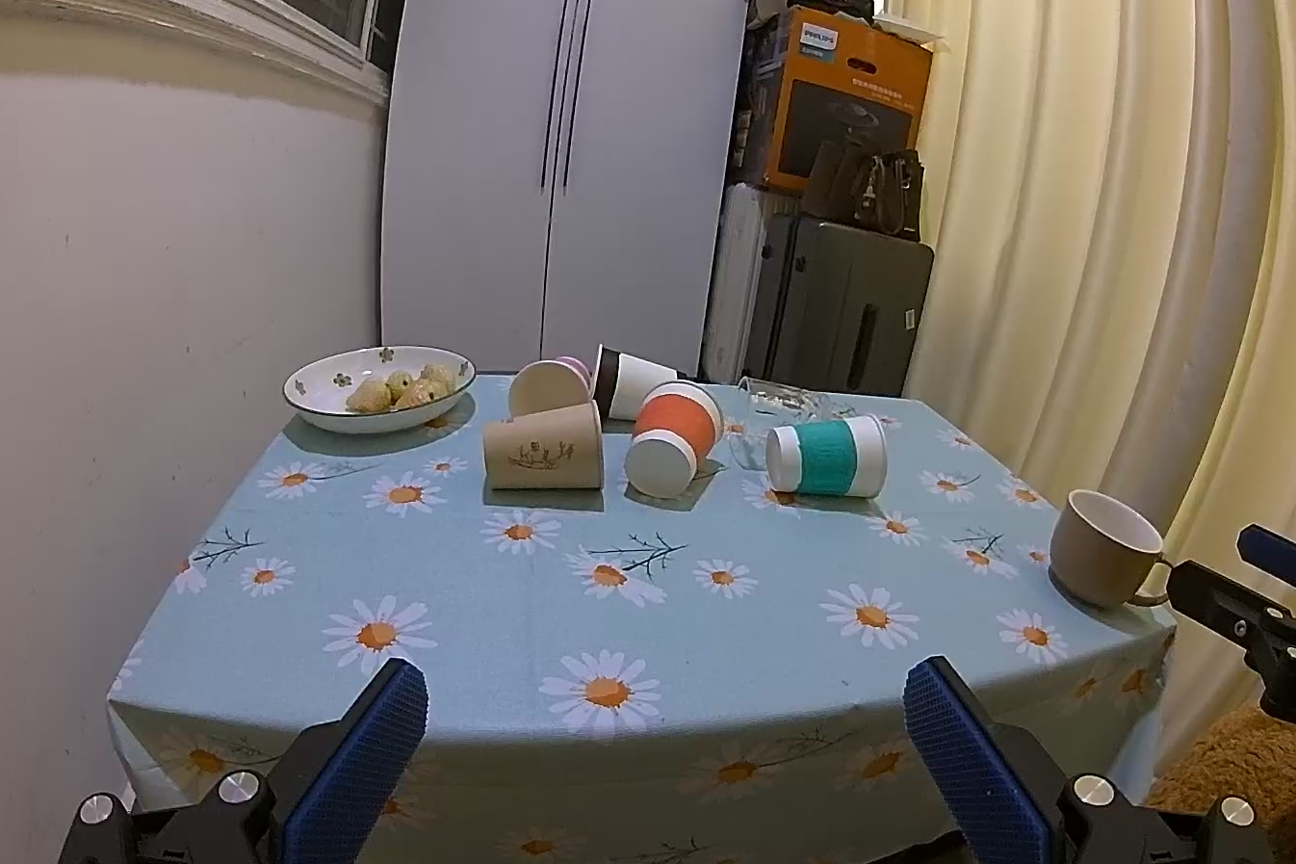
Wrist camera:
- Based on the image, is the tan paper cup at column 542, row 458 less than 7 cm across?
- yes
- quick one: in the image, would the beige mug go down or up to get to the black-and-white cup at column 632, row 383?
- up
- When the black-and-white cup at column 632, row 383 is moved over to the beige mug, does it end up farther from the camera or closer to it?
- closer
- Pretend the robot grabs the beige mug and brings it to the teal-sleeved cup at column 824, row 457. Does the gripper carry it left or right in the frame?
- left
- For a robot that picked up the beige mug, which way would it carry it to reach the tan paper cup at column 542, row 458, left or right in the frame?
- left
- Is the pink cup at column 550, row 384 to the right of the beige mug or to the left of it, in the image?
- left
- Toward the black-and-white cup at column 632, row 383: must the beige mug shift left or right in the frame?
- left
